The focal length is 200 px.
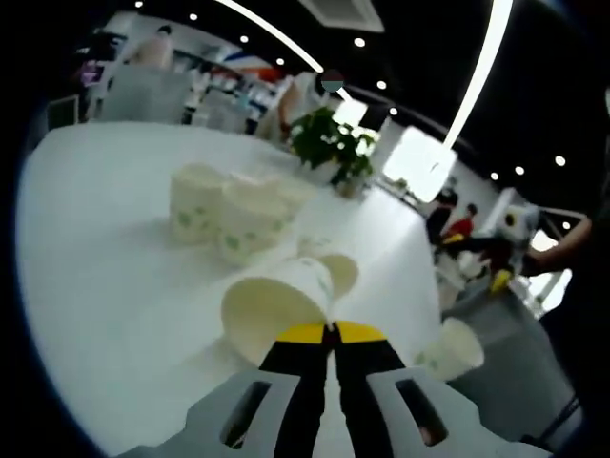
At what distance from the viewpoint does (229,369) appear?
0.127 meters

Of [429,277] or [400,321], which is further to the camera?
[429,277]

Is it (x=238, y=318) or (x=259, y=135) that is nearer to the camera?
(x=238, y=318)

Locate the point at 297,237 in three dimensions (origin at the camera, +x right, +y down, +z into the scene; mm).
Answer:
(-50, 5, 372)

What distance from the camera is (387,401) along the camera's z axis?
1.74 inches

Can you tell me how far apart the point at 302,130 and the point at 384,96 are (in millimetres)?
4828

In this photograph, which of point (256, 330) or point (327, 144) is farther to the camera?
point (327, 144)

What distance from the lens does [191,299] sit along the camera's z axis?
0.531ft

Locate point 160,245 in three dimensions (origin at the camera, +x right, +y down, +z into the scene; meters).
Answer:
(-0.200, 0.014, 0.186)

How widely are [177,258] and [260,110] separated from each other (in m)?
5.708

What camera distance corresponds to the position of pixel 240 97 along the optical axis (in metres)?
2.926

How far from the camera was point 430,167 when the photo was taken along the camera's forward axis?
4.667 metres

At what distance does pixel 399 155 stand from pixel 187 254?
5609 mm

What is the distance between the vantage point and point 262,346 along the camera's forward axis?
0.111 metres

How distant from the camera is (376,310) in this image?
294 mm

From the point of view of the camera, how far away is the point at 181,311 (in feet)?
0.476

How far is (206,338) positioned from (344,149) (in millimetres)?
747

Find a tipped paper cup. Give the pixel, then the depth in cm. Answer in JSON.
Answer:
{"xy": [276, 307], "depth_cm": 10.9}
